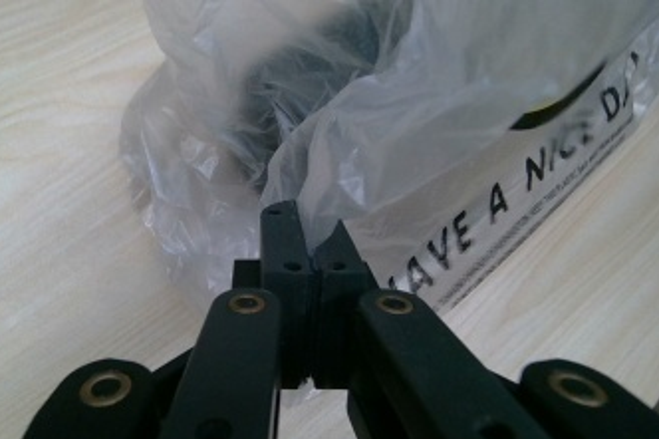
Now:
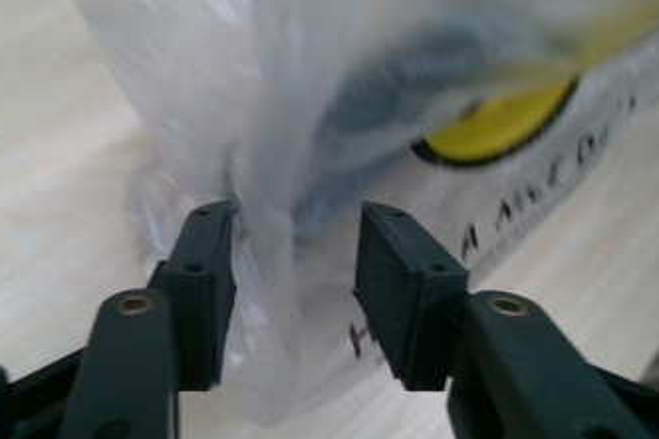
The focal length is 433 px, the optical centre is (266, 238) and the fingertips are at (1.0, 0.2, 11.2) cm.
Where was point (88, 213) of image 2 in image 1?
[76, 155]
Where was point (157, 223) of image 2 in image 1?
[158, 167]
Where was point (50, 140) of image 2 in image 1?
[32, 68]
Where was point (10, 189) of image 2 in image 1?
out of view
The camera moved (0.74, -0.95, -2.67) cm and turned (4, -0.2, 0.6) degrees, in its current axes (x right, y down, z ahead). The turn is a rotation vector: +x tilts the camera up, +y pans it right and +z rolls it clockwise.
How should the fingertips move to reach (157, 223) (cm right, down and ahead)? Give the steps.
Match in image 1: (158, 167)
Lens distortion: small
Without the rotation = (158, 167) rotated by (-4, 0.2, -0.6) degrees = (160, 199)
Parallax in y = 199 - 223 = -24 px
Pixels from centre = 199 - 238 = -39 px
Depth = (focal length * move down - pixels from centre * move ahead) / parallax = (433 * (-0.95) - (-39) * (-2.67)) / (-24) = (-411.35 - 104.13) / (-24) = -515.48 / (-24) = 21.5 cm
Right of the camera = (x - centre x) * depth / focal length = (157 - 266) * 21.5 / 433 = -5.4 cm
Down from the camera = (y - centre y) * depth / focal length = (223 - 238) * 21.5 / 433 = -0.7 cm
Offset = (right, down, depth) - fingertips = (-5.4, -0.7, 21.5) - (1.0, 0.2, 11.2) = (-6.4, -0.9, 10.3) cm
Between the fingers? no
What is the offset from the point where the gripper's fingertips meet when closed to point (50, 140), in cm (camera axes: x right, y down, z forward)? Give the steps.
Match in image 1: (32, 68)
Lens distortion: small
Without the rotation = (32, 68) rotated by (-4, 0.2, -0.6) degrees = (38, 105)
Parallax in y = 105 - 140 = -35 px
Pixels from centre = 105 - 238 = -133 px
Depth = (focal length * move down - pixels from centre * move ahead) / parallax = (433 * (-0.95) - (-133) * (-2.67)) / (-35) = (-411.35 - 355.11) / (-35) = -766.46 / (-35) = 21.9 cm
Right of the camera = (x - centre x) * depth / focal length = (50 - 266) * 21.9 / 433 = -10.9 cm
Down from the camera = (y - centre y) * depth / focal length = (140 - 238) * 21.9 / 433 = -5.0 cm
Offset = (right, down, depth) - fingertips = (-10.9, -5.0, 21.9) - (1.0, 0.2, 11.2) = (-11.9, -5.2, 10.7) cm
Between the fingers? no
